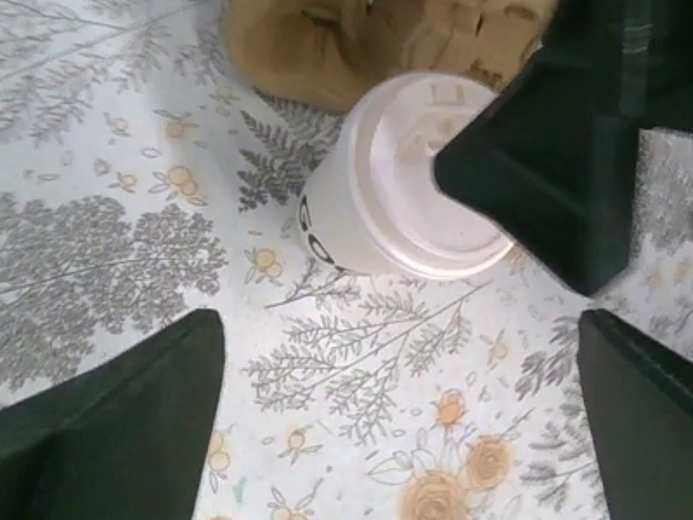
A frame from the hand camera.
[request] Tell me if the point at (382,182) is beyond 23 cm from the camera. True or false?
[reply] True.
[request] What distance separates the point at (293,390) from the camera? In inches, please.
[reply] 15.4
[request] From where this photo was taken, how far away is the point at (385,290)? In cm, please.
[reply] 41.7
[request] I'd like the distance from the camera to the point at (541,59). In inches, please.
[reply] 7.0
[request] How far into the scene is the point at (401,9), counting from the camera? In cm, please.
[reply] 38.5
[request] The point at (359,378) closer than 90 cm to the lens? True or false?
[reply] True.
